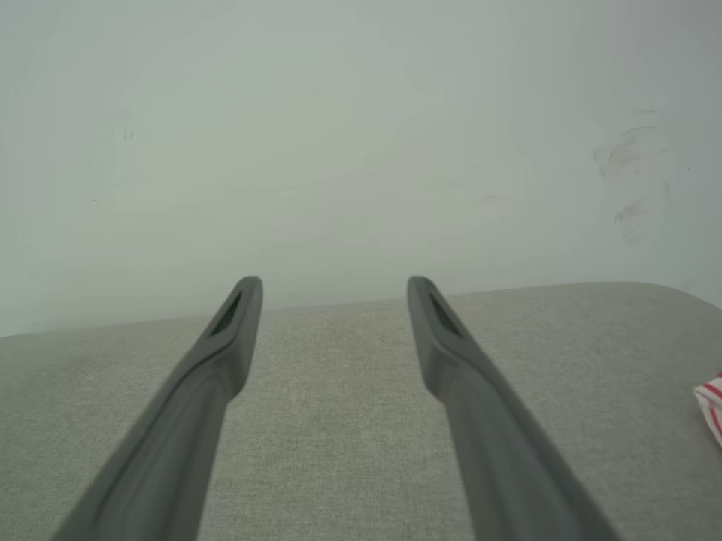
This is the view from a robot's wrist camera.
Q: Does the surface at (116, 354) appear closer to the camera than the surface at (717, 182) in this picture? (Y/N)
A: Y.
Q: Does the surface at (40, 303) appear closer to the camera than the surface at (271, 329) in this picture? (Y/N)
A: N.
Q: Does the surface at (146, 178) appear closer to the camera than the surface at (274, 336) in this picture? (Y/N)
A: N.
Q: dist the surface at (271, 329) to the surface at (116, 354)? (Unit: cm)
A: 19 centimeters.
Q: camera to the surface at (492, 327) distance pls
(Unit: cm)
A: 38 centimeters.
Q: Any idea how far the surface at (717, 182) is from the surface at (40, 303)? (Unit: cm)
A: 120 centimeters.
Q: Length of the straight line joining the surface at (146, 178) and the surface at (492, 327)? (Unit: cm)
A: 56 centimeters.
